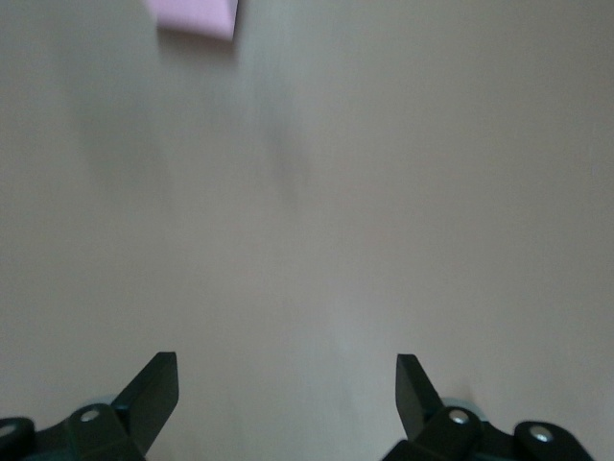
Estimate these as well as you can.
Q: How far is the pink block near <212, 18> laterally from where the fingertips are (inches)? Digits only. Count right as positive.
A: -2.3
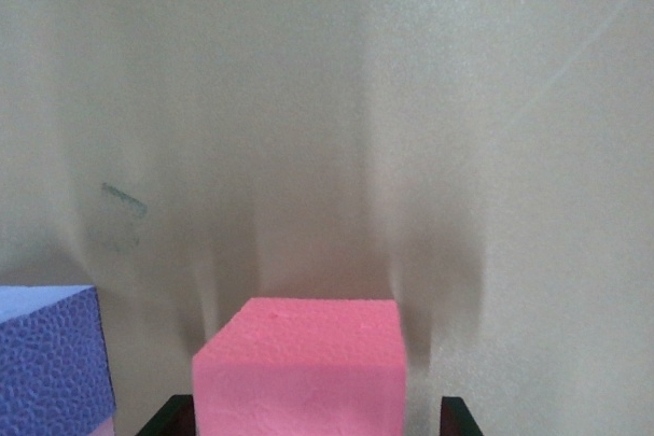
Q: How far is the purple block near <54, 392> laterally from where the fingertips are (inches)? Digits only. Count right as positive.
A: -3.8
